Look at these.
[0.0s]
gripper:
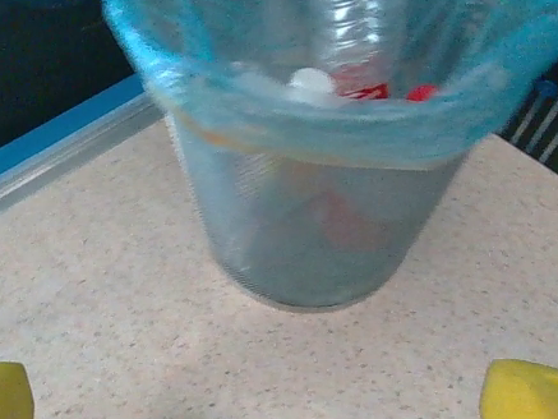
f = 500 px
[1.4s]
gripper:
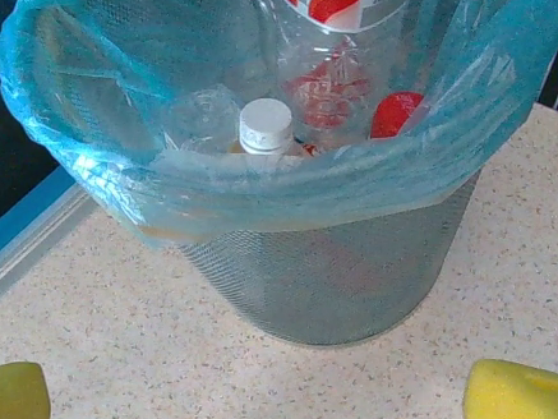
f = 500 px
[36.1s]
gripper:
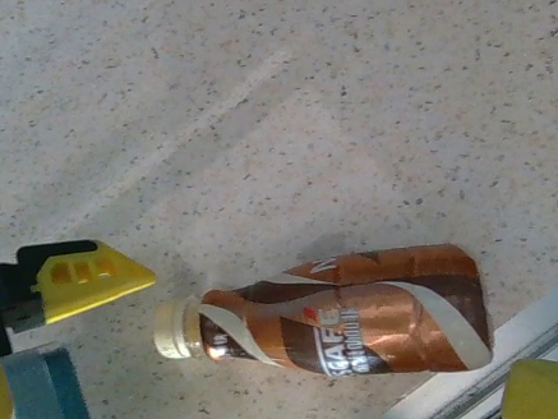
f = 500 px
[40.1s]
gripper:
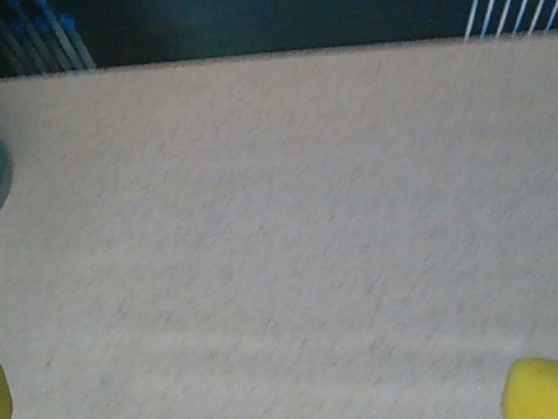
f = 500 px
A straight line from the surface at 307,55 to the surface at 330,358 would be 38.8 cm long.
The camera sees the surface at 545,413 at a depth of 8.5 cm.
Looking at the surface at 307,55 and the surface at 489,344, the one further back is the surface at 307,55.
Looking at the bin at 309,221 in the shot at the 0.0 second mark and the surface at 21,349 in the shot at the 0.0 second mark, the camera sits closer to the bin at 309,221 in the shot at the 0.0 second mark.
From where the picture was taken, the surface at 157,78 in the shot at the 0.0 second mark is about 25.1 cm away.
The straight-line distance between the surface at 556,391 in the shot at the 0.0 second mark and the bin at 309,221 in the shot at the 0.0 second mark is 24.5 cm.
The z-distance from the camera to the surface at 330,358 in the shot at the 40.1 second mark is 45.5 cm.
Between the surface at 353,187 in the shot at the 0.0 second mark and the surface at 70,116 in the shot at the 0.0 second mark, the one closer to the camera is the surface at 353,187 in the shot at the 0.0 second mark.
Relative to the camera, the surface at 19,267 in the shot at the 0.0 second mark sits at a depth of 49.1 cm.
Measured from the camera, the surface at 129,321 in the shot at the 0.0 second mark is 46.4 cm away.
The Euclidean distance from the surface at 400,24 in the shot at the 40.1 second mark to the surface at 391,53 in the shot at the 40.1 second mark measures 3.5 cm.
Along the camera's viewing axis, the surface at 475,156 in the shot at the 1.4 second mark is 17.6 cm out.
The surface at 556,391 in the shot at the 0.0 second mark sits 7.8 cm from the camera.
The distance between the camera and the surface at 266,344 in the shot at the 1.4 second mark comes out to 43.0 cm.
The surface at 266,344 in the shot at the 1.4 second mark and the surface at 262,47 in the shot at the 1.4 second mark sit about 24.4 cm from each other.
